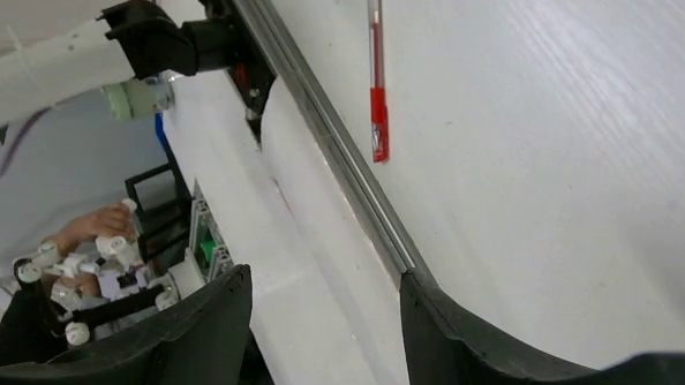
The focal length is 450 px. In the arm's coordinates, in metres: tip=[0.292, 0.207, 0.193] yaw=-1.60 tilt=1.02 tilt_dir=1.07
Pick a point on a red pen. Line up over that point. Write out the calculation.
Red pen: at (379, 112)
Going straight down, the gripper lands at: (612, 168)
Gap right in the image ≈ -0.194 m
Gap up in the image ≈ -0.010 m, after correcting for the viewing angle (in raw pixels, the point is above the landing spot)
Image right, in the arm's axes = (cos(yaw), sin(yaw)) = (cos(-1.60), sin(-1.60)) = (-0.029, -1.000)
Image up, in the arm's axes = (-sin(yaw), cos(yaw)) = (1.000, -0.029)
Move = gap right × image right + gap up × image up = -0.194 × (-0.029, -1.000) + (-0.010) × (1.000, -0.029) = (-0.004, 0.194) m
Goal = tip + move = (0.292, 0.207) + (-0.004, 0.194) = (0.288, 0.401) m
Length of the move = √((-0.004)² + 0.194²) = 0.194 m
Lined up to begin with (within 0.02 m)? 0.194 ≥ 0.02, so no
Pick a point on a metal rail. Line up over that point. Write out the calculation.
Metal rail: at (390, 235)
Going straight down, the gripper lands at: (612, 168)
Gap right in the image ≈ -0.180 m
Gap up in the image ≈ -0.125 m
Image right, in the arm's axes = (cos(yaw), sin(yaw)) = (cos(-1.60), sin(-1.60)) = (-0.029, -1.000)
Image up, in the arm's axes = (-sin(yaw), cos(yaw)) = (1.000, -0.029)
Move = gap right × image right + gap up × image up = -0.180 × (-0.029, -1.000) + (-0.125) × (1.000, -0.029) = (-0.120, 0.184) m
Goal = tip + move = (0.292, 0.207) + (-0.120, 0.184) = (0.172, 0.391) m
Length of the move = √((-0.120)² + 0.184²) = 0.220 m
Lined up to begin with (within 0.02 m)? 0.220 ≥ 0.02, so no
